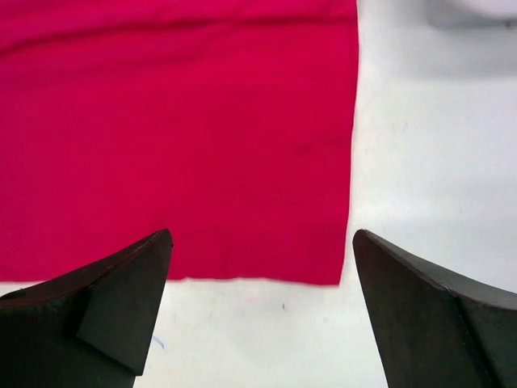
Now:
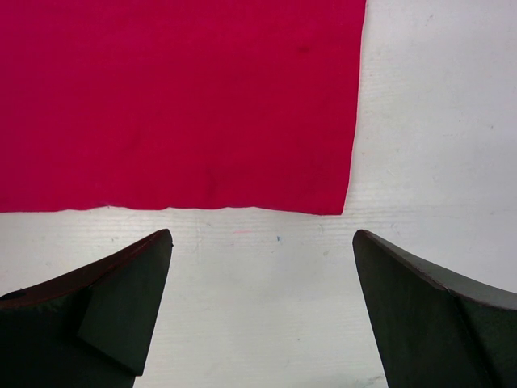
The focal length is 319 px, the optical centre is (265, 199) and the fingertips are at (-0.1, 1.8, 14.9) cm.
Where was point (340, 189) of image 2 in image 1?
[337, 261]
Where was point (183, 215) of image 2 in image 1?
[199, 286]
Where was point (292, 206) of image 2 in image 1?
[295, 276]
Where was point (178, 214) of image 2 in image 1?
[194, 285]
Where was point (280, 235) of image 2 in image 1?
[285, 304]
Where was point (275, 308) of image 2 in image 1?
[281, 370]
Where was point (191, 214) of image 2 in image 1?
[206, 285]
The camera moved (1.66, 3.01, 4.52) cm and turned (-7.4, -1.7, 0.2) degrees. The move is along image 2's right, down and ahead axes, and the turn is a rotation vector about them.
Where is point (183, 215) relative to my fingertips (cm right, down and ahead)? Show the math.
Match in image 1: (199, 286)
Lens distortion: small
With the camera's turn undone = (199, 286) rotated by (7.4, 1.7, -0.2) degrees = (211, 243)
Disparity in x = 211 - 183 = 28 px
Pixels from centre = 211 - 265 = -54 px
Depth = (focal length * move right - pixels from centre * move ahead) / disparity = (319 * 1.66 - (-54) * 4.52) / 28 = (529.54 - (-244.08)) / 28 = 773.62 / 28 = 27.6 cm
Right of the camera = (x - centre x) * depth / focal length = (183 - 265) * 27.6 / 319 = -7.1 cm
Down from the camera = (y - centre y) * depth / focal length = (215 - 199) * 27.6 / 319 = 1.4 cm
Offset = (right, down, depth) - fingertips = (-7.1, 1.4, 27.6) - (-0.1, 1.8, 14.9) = (-7.0, -0.4, 12.7) cm
Would closing now pinch that exact spot? no
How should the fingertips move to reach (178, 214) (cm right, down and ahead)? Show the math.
Match in image 1: (194, 285)
Lens distortion: small
With the camera's turn undone = (194, 285) rotated by (7.4, 1.7, -0.2) degrees = (206, 242)
Disparity in x = 206 - 178 = 28 px
Pixels from centre = 206 - 265 = -59 px
Depth = (focal length * move right - pixels from centre * move ahead) / disparity = (319 * 1.66 - (-59) * 4.52) / 28 = (529.54 - (-266.68)) / 28 = 796.22 / 28 = 28.4 cm
Right of the camera = (x - centre x) * depth / focal length = (178 - 265) * 28.4 / 319 = -7.7 cm
Down from the camera = (y - centre y) * depth / focal length = (214 - 199) * 28.4 / 319 = 1.3 cm
Offset = (right, down, depth) - fingertips = (-7.7, 1.3, 28.4) - (-0.1, 1.8, 14.9) = (-7.6, -0.5, 13.5) cm
Would closing now pinch that exact spot? no
